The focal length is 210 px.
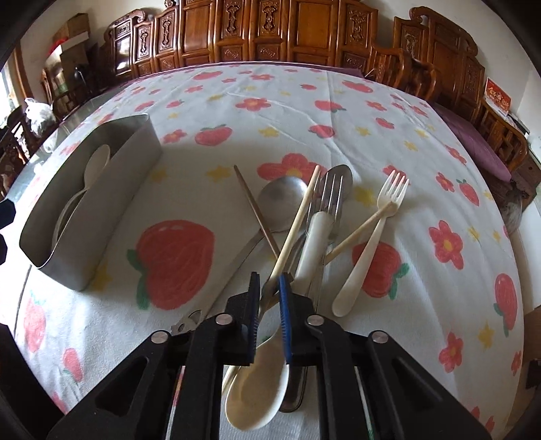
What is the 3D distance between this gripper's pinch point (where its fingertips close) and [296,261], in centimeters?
2.5

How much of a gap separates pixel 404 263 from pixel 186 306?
17.7 centimetres

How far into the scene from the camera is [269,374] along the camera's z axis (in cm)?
10.3

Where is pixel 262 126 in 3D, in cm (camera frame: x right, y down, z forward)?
(-0.9, -13.6, 25.4)

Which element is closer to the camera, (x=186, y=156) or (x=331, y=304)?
(x=331, y=304)

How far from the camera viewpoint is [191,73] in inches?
18.07

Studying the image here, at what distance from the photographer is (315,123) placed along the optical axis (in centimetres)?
26.1

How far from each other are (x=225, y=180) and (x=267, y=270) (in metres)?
0.102

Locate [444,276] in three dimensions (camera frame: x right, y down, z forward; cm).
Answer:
(16.3, 4.5, 13.9)

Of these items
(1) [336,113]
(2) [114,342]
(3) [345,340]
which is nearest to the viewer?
(3) [345,340]

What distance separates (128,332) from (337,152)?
0.274 metres

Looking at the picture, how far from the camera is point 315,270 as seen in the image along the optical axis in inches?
5.19

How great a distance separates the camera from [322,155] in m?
0.220

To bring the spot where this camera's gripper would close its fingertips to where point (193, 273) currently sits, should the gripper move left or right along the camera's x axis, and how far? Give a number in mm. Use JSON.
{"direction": "left", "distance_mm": 58}

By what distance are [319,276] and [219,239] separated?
0.082 metres

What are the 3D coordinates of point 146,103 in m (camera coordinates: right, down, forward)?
(-0.281, -0.285, 0.351)

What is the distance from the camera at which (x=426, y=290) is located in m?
0.134

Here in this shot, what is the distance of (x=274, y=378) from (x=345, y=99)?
1.398 feet

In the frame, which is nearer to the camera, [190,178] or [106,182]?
[106,182]

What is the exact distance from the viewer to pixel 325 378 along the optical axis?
0.049m

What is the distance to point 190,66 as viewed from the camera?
0.961m

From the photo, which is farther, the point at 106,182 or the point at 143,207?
the point at 143,207

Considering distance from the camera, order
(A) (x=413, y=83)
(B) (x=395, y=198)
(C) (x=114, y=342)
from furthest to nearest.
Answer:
(A) (x=413, y=83), (B) (x=395, y=198), (C) (x=114, y=342)

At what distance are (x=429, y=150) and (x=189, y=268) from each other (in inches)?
14.67

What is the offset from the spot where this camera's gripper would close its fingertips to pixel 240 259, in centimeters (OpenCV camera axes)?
(-2.3, -1.3, 2.4)

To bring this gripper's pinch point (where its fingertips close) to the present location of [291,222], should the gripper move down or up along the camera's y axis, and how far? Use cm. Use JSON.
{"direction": "up", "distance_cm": 4.1}

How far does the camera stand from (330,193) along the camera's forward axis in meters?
0.163
